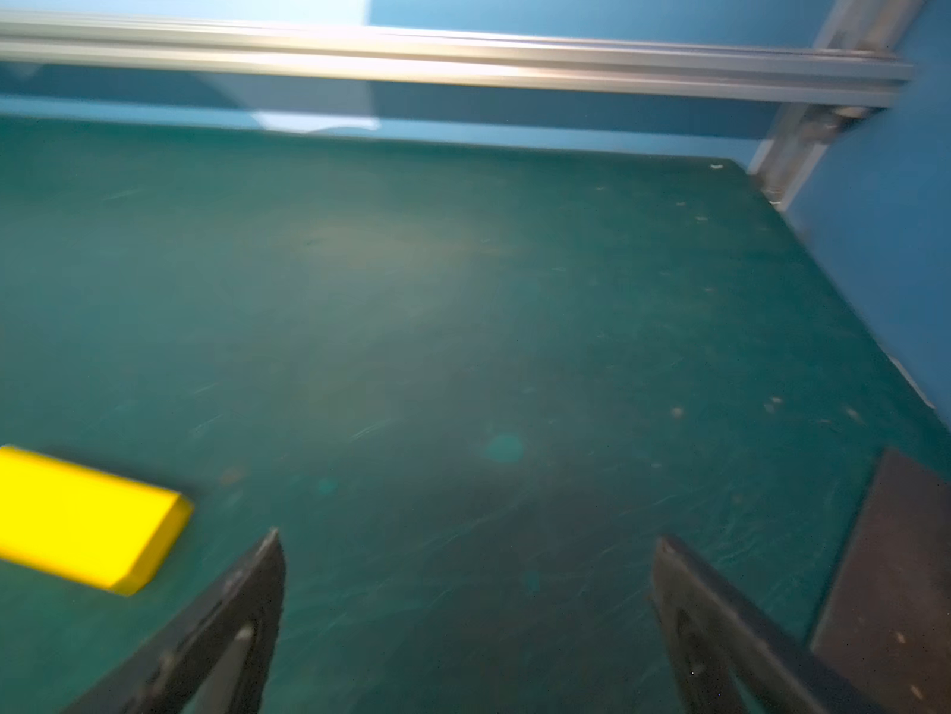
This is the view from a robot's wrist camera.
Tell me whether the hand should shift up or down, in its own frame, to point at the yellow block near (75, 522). You'd move down.
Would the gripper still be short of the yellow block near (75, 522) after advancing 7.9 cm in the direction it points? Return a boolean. false
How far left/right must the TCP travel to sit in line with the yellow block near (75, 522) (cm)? Best guess: 16.1 cm to the left.
